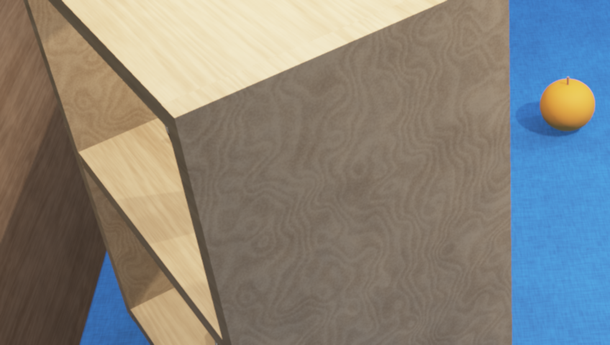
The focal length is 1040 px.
Prompt: Determine whether the point at (178, 228) is positioned at a distance of less than 120 cm from the camera.
Response: Yes

Prompt: Less than 200 cm from the camera: is that where the point at (144, 312) is?
Response: Yes

Prompt: Please report the distance between the lens and the point at (136, 1).
Response: Seen from the camera, the point at (136, 1) lies at a depth of 71.5 cm.

Prompt: In three-dimensional space, how far apart are the point at (380, 220) and the point at (144, 312)?
Response: The actual distance between the point at (380, 220) and the point at (144, 312) is close to 40.6 cm.

Prompt: Give the depth of the point at (406, 19) relative to the camera.
Response: From the lens, the point at (406, 19) is about 65.1 cm away.

Prompt: depth from camera for the point at (185, 145)
Response: The camera is separated from the point at (185, 145) by 60.9 cm.

Prompt: Tell me the distance between the camera and the point at (380, 220).
Response: In camera coordinates, the point at (380, 220) has a depth of 72.9 cm.

Prompt: Camera distance of the point at (272, 157)?
Response: From where the picture was taken, the point at (272, 157) is about 64.9 cm away.

